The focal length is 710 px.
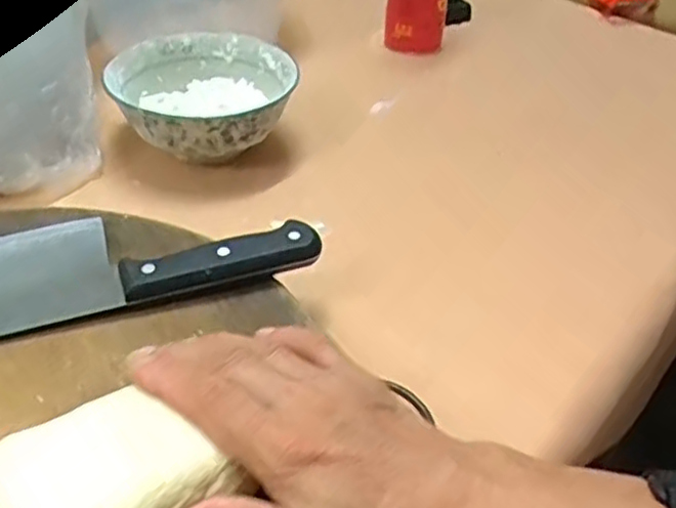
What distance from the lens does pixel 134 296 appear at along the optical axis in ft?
1.239

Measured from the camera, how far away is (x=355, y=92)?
0.682 meters

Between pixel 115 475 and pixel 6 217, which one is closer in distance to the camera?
pixel 115 475

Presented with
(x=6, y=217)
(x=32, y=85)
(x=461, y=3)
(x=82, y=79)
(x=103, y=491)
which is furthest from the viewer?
(x=461, y=3)

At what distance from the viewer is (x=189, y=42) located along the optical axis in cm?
61.5

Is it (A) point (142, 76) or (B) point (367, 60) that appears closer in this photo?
(A) point (142, 76)

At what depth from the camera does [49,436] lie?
0.270m

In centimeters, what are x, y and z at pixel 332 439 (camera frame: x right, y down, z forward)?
(-0.2, 7.0, 26.8)

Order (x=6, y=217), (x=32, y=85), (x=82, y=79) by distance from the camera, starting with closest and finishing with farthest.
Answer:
(x=6, y=217), (x=32, y=85), (x=82, y=79)

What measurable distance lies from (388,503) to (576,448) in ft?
0.604

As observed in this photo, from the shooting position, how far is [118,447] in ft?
0.881

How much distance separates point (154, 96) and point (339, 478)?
1.391 ft

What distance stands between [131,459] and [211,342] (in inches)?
2.43

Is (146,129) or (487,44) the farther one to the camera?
(487,44)

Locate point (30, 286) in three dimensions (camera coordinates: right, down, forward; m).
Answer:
(-0.165, 0.017, 0.383)

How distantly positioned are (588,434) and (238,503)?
23.5 cm

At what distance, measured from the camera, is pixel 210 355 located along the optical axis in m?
0.298

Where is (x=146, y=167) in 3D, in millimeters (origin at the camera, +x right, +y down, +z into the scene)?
(-149, -68, 558)

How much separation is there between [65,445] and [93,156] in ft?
1.084

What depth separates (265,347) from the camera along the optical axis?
306mm

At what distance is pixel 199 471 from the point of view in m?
0.266

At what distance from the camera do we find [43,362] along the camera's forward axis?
0.351 meters

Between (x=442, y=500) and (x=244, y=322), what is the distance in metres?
0.158
